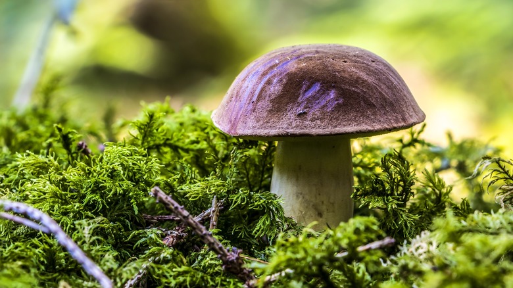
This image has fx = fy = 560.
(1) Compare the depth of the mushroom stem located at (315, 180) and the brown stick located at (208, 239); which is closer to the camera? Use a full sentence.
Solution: Looking at the mushroom stem located at (315, 180) and the brown stick located at (208, 239), the camera sits closer to the brown stick.
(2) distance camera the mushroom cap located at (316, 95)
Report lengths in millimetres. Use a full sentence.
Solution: Looking through the camera, the mushroom cap located at (316, 95) is about 180 millimetres away.
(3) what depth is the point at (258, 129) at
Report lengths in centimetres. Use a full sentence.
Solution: From the viewpoint of this photo, the point at (258, 129) is 17.9 centimetres away.
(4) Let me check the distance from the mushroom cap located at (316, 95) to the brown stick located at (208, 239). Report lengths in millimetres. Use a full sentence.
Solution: Between the mushroom cap located at (316, 95) and the brown stick located at (208, 239), the distance is 59 millimetres.
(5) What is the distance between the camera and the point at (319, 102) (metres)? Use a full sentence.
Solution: From the lens, the point at (319, 102) is about 0.179 metres away.
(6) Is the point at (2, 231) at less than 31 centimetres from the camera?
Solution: yes
